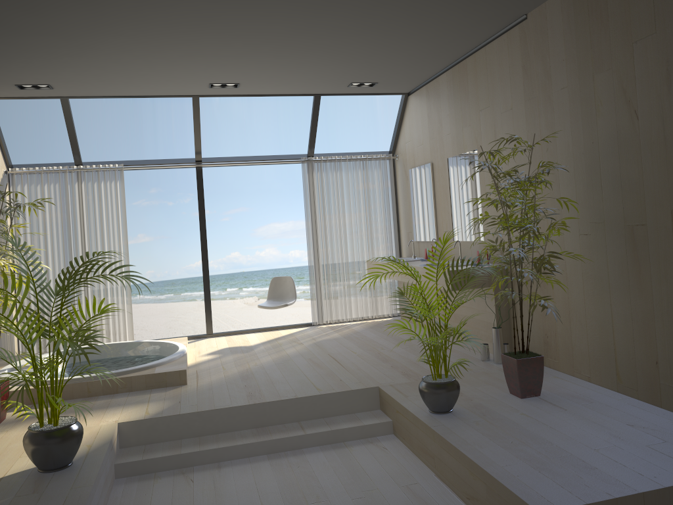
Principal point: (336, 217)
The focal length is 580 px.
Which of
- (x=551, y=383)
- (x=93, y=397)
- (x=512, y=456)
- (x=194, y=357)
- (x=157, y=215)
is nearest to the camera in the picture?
(x=512, y=456)

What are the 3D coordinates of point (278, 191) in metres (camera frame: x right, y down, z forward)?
(-1.74, -0.78, 17.43)

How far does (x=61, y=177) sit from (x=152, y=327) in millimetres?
10752

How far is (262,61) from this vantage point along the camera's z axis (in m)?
5.29

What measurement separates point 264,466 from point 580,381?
2.26m

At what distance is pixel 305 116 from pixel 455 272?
521 inches

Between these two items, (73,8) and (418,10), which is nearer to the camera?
(73,8)

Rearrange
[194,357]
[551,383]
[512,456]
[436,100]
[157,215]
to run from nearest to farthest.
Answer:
[512,456] < [551,383] < [194,357] < [436,100] < [157,215]

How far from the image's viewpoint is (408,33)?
4798 millimetres

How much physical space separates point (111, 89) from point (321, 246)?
297cm

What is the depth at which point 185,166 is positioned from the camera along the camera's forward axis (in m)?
6.84

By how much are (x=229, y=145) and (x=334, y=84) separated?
37.4 ft

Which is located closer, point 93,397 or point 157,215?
point 93,397

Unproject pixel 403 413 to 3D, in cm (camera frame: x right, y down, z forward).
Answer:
(44, 129, 383)

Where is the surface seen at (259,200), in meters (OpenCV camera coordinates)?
(-2.30, -0.50, 17.36)

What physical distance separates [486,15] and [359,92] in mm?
2439

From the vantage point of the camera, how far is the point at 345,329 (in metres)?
6.90

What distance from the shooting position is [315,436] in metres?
3.93

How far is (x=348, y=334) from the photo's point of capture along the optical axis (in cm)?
654

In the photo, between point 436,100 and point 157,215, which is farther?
point 157,215

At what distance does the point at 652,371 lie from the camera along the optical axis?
350cm

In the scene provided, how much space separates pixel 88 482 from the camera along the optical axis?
2.93 m

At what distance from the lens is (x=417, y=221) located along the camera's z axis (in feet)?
22.7
